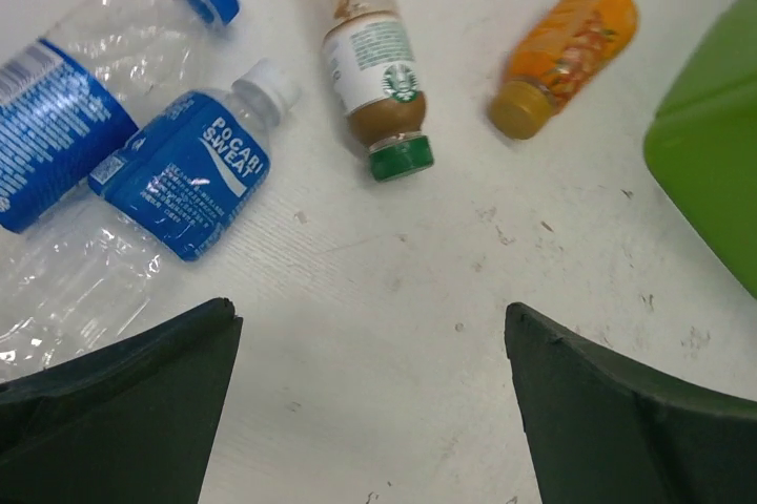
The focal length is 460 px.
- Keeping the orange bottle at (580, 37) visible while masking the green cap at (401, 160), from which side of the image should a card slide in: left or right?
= left
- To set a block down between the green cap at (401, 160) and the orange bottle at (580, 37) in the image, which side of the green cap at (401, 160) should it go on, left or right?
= right
